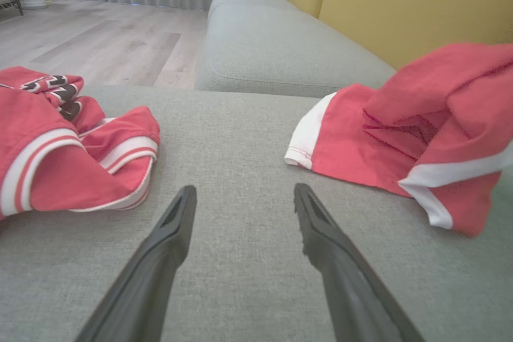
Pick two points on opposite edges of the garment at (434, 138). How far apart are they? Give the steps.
Real size ≈ 13.6 cm
Edges: (420, 59), (450, 228)
Size in pixels = √((450 - 420)² + (228 - 59)²) = 172 px
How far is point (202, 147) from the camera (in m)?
0.25
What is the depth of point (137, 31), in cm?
200.3
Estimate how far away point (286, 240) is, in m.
0.18
